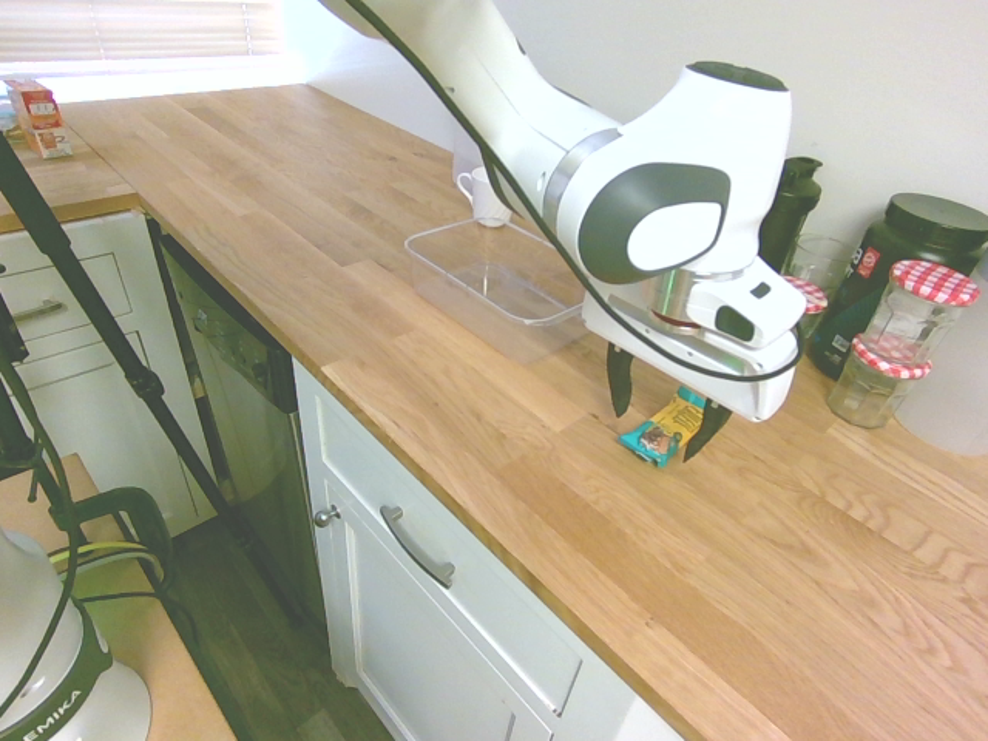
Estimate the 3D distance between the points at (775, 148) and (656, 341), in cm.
19.0
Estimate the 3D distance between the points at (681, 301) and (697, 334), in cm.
4.9
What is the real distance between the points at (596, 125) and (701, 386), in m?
0.24
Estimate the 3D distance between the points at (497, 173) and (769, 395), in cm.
27.1
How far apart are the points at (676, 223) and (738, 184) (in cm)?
6.2
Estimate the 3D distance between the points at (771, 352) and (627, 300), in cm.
13.5
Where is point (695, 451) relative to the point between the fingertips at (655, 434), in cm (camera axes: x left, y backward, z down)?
-2.5, 4.8, 1.1
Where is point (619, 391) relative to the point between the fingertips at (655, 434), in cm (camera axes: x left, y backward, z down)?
3.8, 0.5, -4.5
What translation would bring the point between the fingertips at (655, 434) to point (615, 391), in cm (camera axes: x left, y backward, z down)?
4.1, 0.0, -4.5
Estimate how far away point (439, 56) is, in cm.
36.3
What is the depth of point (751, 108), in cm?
36.8
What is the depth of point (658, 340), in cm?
52.9
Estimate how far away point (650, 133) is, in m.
0.37
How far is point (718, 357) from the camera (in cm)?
49.1
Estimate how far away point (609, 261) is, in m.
0.38
